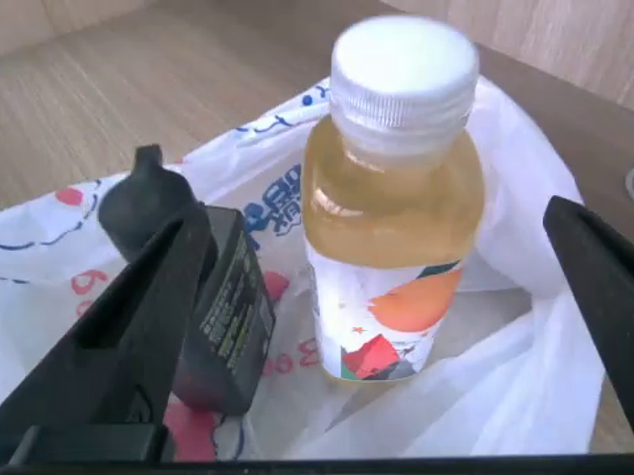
The white cap @ (404, 82) and the spot at (511, 334): which one is nearer to the camera?
the white cap @ (404, 82)
The black pump bottle @ (206, 310) and the spot at (301, 104): which one is nearer to the camera?
the black pump bottle @ (206, 310)
The spot at (513, 259) and the spot at (320, 447): which one is nearer to the camera?
the spot at (320, 447)
The spot at (65, 207) and the spot at (20, 147): which one is nearer to the camera?
the spot at (65, 207)
Find the distance between the spot at (510, 180) and the camera. Give it in mm.
238 mm
What distance is there between the black pump bottle @ (206, 310) and the white cap @ (404, 82)? Give it in mm.
109 mm
